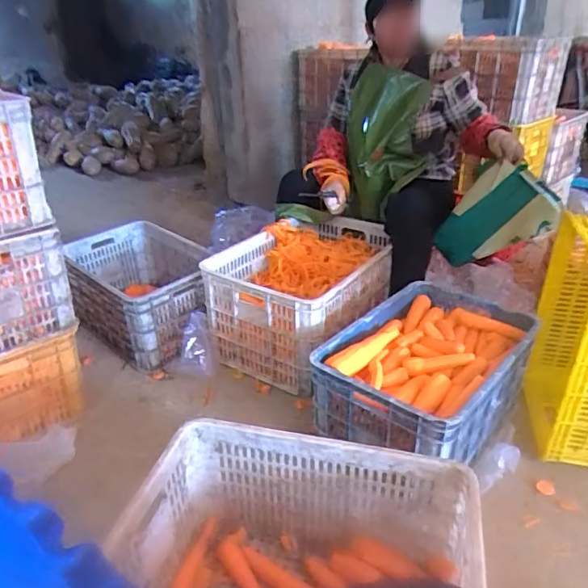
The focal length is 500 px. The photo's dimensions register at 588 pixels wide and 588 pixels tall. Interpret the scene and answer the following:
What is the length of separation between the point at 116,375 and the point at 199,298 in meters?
0.344

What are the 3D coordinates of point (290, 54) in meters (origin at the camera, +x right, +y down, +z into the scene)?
(-0.018, -1.218, 2.569)

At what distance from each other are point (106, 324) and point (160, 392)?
13.97 inches

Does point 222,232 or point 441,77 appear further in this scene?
point 222,232

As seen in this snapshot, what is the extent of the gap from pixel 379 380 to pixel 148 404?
2.149ft

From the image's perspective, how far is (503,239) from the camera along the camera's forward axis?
1.646 meters

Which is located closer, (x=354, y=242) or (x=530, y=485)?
(x=530, y=485)

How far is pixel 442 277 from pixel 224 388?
3.090 feet

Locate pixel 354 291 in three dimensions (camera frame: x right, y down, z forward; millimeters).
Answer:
(177, -8, 1487)

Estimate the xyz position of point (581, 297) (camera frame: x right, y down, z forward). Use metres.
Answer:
(0.781, 0.010, 1.373)

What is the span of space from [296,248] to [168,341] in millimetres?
523

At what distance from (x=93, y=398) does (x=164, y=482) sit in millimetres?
689

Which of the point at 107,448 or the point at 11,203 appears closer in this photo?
the point at 11,203

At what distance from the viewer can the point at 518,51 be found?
1.828 metres

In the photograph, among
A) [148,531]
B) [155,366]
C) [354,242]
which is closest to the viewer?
[148,531]

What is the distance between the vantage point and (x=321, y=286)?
5.394 ft

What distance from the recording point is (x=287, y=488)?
0.969 metres

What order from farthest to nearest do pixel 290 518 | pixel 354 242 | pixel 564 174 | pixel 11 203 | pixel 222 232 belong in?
pixel 564 174, pixel 222 232, pixel 354 242, pixel 11 203, pixel 290 518

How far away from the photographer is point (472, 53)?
1926mm

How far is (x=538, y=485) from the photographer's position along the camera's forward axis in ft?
3.758

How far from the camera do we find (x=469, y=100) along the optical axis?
5.713ft

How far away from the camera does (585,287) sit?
1355mm

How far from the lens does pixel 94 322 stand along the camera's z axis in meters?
1.750
